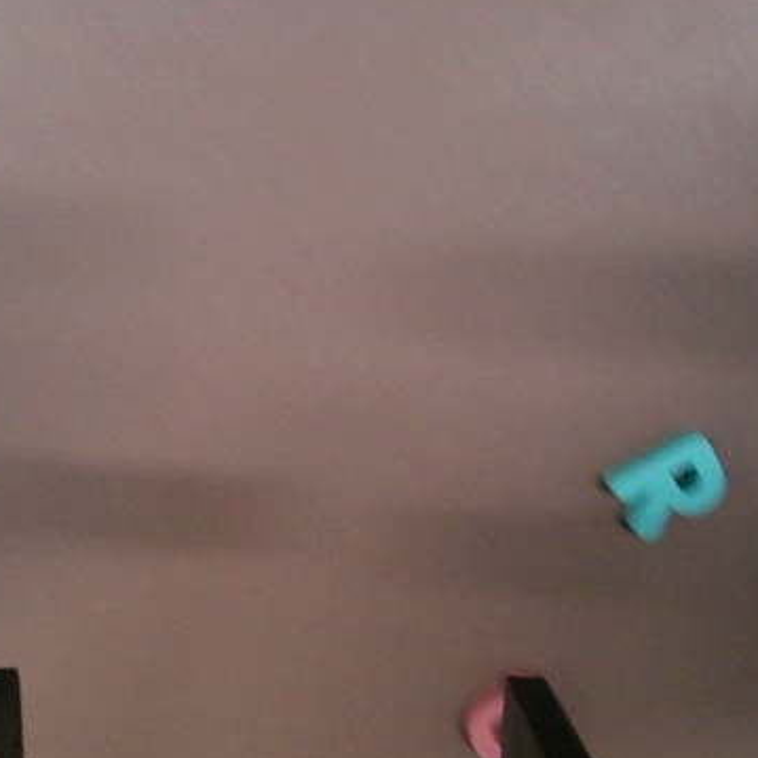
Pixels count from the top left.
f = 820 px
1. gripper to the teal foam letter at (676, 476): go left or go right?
right
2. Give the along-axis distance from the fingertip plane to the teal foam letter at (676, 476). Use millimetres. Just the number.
116
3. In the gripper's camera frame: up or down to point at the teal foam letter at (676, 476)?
up
